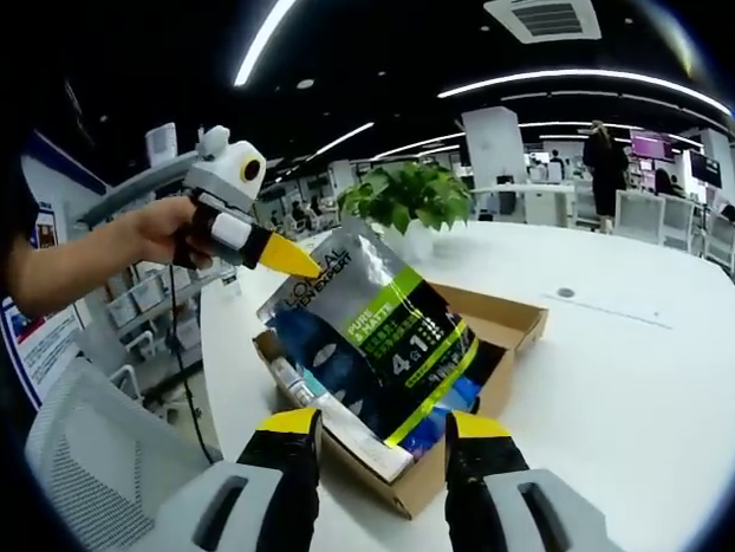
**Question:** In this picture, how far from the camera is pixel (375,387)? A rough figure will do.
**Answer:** Estimated at 17 centimeters.

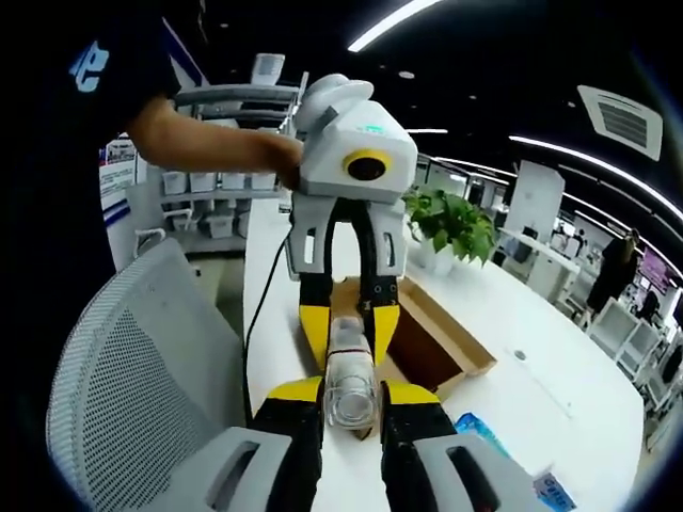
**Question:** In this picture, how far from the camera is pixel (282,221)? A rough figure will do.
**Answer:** Estimated at 106 centimeters.

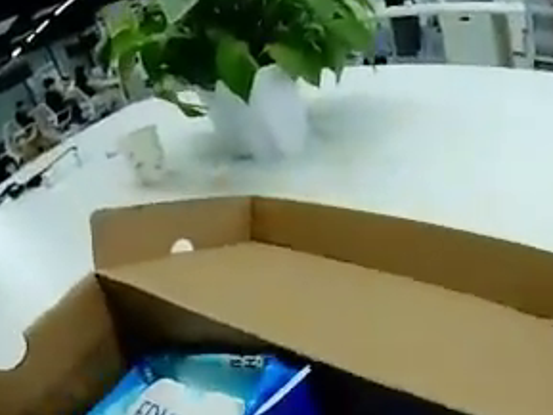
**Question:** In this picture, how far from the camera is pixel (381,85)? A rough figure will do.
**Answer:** Estimated at 82 centimeters.

